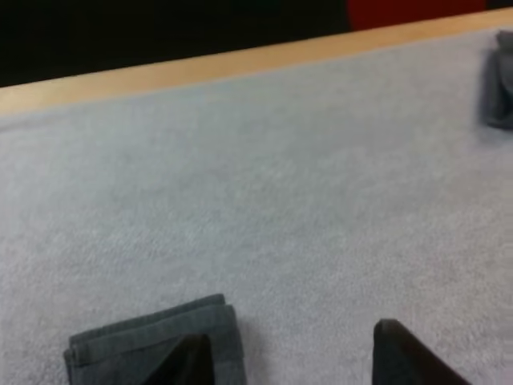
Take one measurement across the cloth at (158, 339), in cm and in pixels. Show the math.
True span ≈ 12.3 cm
Edges: (70, 339), (240, 339)
Apparent span = 240 − 70 = 170 px
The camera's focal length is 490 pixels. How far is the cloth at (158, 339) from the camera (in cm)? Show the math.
Distance from the camera = focal length × true span ÷ apparent span = 490 × 12.3 ÷ 170 = 35.5 cm
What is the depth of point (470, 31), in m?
0.518
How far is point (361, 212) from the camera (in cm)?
43.5
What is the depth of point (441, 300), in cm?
40.7
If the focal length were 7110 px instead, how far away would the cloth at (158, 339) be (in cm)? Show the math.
Distance from the camera = focal length × true span ÷ apparent span = 7110 × 12.3 ÷ 170 = 514.4 cm
